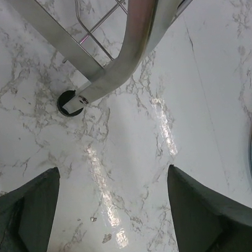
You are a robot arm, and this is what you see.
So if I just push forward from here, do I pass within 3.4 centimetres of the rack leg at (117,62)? no
